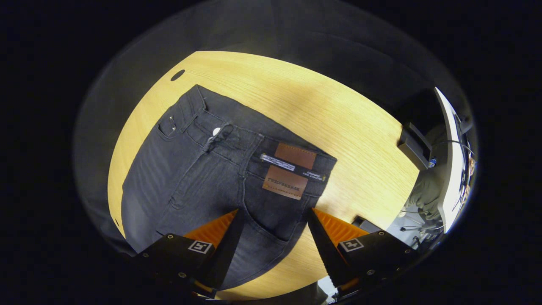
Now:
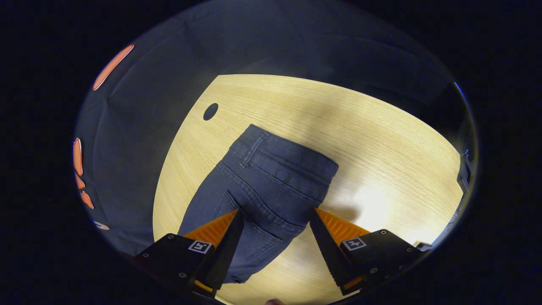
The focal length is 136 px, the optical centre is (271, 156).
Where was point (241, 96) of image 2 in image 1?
[204, 66]
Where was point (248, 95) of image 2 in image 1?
[209, 65]
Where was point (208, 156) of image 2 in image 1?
[164, 107]
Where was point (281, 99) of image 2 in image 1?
[229, 68]
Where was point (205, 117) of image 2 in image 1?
[172, 81]
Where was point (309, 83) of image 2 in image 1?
[257, 58]
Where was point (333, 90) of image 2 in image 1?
[272, 63]
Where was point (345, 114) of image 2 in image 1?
[271, 77]
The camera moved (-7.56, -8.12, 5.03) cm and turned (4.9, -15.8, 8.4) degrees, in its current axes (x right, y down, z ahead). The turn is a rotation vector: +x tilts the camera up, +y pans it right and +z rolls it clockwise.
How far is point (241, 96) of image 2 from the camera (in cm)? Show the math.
Match in image 1: (204, 66)
Lens distortion: too large to triangulate
Estimated depth ≈ 28.7 cm
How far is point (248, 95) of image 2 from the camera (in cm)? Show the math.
Match in image 1: (209, 65)
Lens distortion: too large to triangulate
Estimated depth ≈ 27.7 cm
